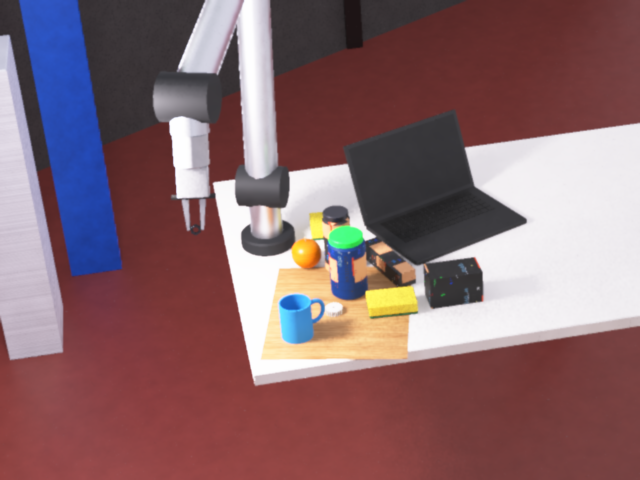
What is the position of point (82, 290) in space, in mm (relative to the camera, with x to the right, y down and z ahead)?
(-811, 172, 4738)

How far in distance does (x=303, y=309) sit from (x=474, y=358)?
142.1cm

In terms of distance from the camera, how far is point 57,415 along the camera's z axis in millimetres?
4135

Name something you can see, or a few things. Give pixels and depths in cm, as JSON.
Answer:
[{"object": "laptop", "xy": [424, 191], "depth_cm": 342.2}, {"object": "sponge", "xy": [391, 302], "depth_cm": 301.7}]

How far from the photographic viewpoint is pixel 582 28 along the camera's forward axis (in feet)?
21.04

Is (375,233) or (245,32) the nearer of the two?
(245,32)

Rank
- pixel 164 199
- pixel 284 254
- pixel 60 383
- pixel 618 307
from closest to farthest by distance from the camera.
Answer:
pixel 618 307, pixel 284 254, pixel 60 383, pixel 164 199

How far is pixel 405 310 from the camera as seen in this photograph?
301.7 centimetres

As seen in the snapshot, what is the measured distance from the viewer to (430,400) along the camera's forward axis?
4067 millimetres

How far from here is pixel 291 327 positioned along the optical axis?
293.9 centimetres

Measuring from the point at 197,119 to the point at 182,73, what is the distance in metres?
0.10

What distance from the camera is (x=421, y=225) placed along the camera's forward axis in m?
3.33

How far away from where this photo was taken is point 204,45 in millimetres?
2761

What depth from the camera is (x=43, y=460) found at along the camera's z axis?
155.72 inches

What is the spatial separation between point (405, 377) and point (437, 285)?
1205mm

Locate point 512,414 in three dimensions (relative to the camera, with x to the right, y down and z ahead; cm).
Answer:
(55.2, 50.1, 398.2)

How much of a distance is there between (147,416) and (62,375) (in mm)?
374

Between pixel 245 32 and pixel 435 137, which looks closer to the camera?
pixel 245 32
